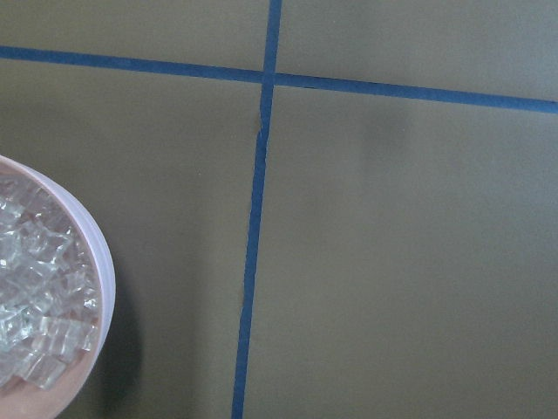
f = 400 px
Please verify whether the lens is less than 0.7 m from the spot at (x=536, y=290).
(1) No
(2) Yes
(2) Yes
Could you tell me how far apart the spot at (x=14, y=224) and the spot at (x=257, y=271) really are?
(1) 0.122 m
(2) 0.079 m
(3) 0.188 m
(4) 0.291 m
(3) 0.188 m
If you measured straight from the spot at (x=357, y=31) to the spot at (x=42, y=167) with a ruler, what would you get?
(1) 0.291 m
(2) 0.151 m
(3) 0.041 m
(4) 0.079 m
(1) 0.291 m
What distance is there between the spot at (x=53, y=383) and the spot at (x=415, y=239)?
(1) 0.310 m
(2) 0.196 m
(1) 0.310 m
